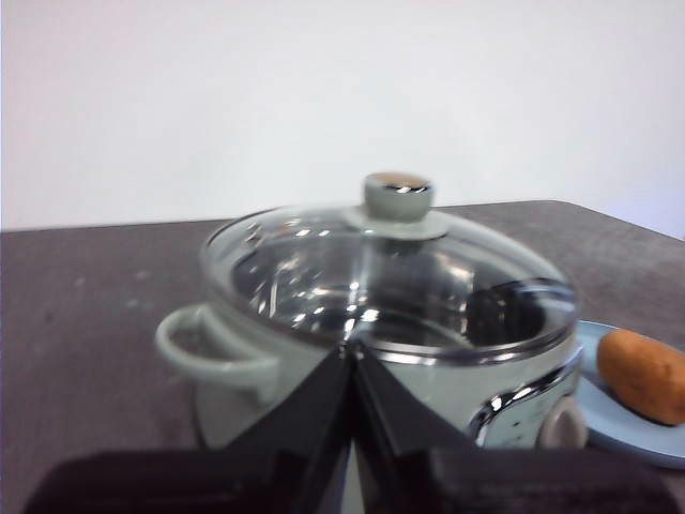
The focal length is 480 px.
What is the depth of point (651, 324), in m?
0.59
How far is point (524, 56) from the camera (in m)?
0.95
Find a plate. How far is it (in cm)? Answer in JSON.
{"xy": [617, 428], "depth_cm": 40.0}
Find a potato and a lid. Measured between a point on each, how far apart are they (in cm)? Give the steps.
Potato: pixel (643, 369), depth ≈ 40.8 cm
Lid: pixel (462, 295), depth ≈ 35.5 cm
Offset across the image ≈ 17.6 cm
Depth offset = 40.8 - 35.5 = 5.3 cm
Total distance = √(offset across the image² + depth offset²) = √(17.6² + 5.3²) = 18.4 cm
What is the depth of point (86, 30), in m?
0.64
